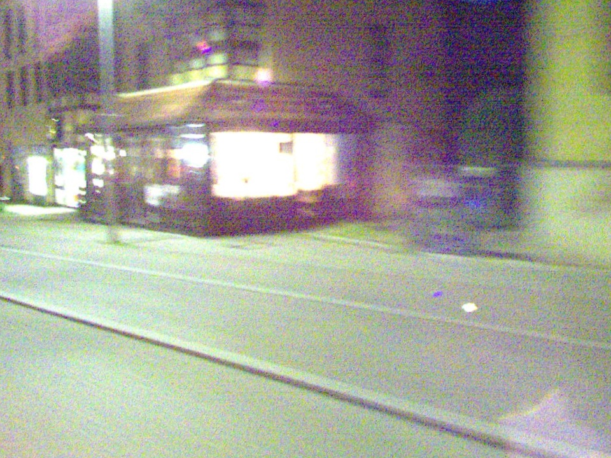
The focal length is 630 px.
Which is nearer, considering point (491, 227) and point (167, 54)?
point (491, 227)

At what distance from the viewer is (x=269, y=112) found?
579 inches

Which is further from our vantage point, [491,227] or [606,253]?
[491,227]

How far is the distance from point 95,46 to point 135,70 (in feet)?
6.06

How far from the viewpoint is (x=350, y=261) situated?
31.9 feet

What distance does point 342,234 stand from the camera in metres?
15.2

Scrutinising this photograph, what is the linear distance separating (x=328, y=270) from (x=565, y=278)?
3.14 meters

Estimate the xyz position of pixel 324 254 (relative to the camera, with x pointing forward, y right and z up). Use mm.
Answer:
(10923, 338, -413)

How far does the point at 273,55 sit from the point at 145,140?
4183 millimetres

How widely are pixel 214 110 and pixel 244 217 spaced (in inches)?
94.5

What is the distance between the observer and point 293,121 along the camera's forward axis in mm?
14926

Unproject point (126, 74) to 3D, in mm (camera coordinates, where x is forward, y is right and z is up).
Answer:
(22951, -6529, 5500)

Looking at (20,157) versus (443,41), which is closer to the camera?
(443,41)

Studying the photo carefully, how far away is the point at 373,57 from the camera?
20.0 metres

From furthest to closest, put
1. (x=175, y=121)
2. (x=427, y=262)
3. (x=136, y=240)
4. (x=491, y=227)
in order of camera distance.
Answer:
(x=136, y=240) → (x=175, y=121) → (x=491, y=227) → (x=427, y=262)

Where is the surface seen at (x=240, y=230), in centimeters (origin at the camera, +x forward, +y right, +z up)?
(1416, -142, -2)

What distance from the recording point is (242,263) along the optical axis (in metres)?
10.2

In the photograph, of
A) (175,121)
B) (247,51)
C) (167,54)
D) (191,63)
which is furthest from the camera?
(167,54)

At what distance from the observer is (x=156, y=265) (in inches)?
408

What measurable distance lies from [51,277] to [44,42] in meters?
18.8

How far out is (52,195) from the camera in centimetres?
2575

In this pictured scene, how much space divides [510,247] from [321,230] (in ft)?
20.0

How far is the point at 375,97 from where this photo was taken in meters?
19.7
